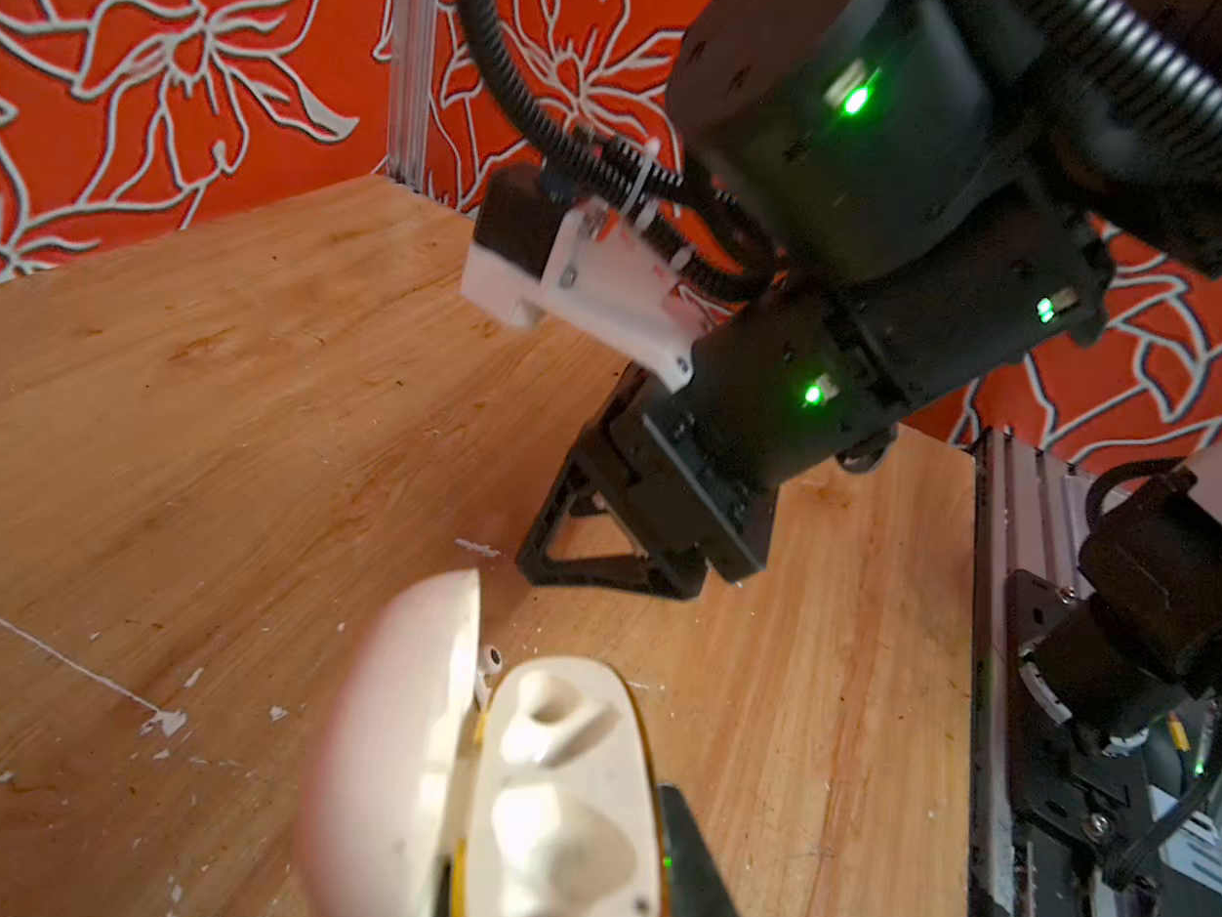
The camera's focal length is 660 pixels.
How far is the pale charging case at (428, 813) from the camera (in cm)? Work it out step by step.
Real size: about 3.7 cm
Edge pixels: (299, 813), (658, 813)
Size in pixels = 658 - 299 = 359 px
Distance from the camera = focal length * real size / size in pixels = 660 * 3.7 / 359 = 6.8 cm
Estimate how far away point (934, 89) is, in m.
0.135
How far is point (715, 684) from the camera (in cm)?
36.1
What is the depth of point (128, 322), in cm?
48.3
